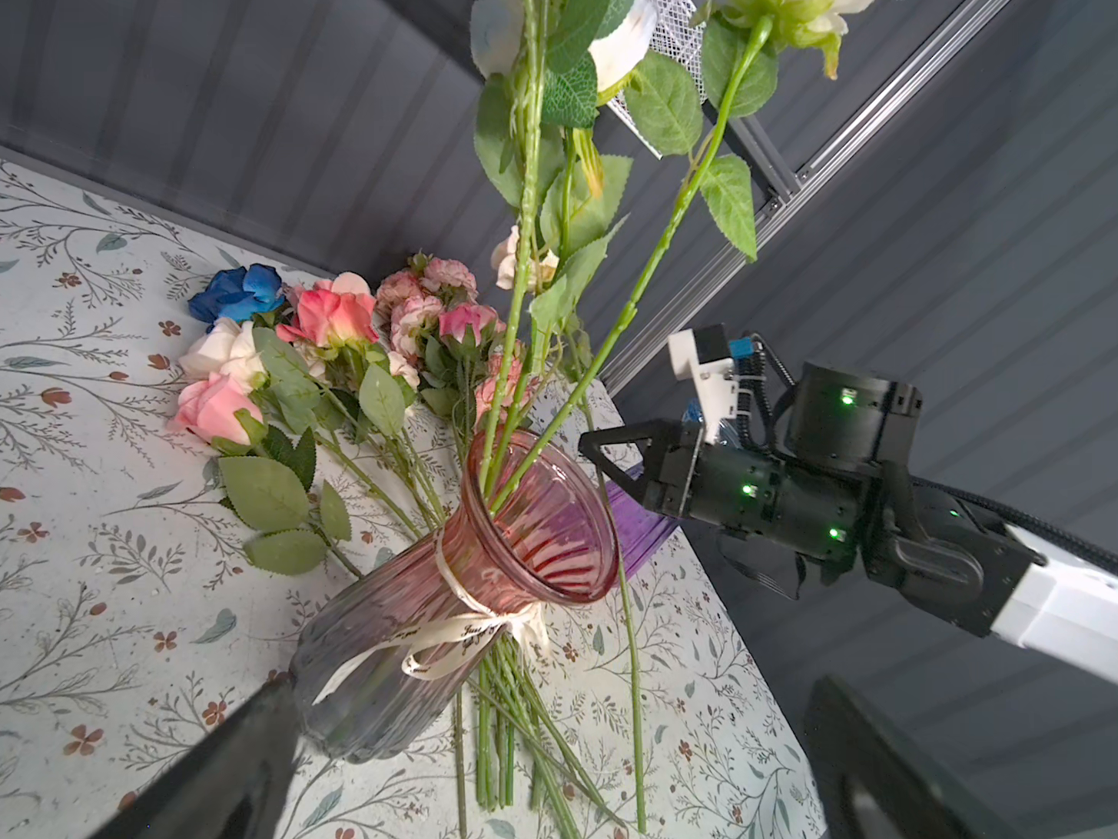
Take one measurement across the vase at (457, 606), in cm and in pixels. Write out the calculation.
True size ≈ 22.4 cm
Endpoints: (325, 752), (582, 471)
Apparent size = √((582 − 325)² + (752 − 471)²) = 381 px
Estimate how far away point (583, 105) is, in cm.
22.3
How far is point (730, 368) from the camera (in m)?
0.397
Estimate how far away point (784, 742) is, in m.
0.670
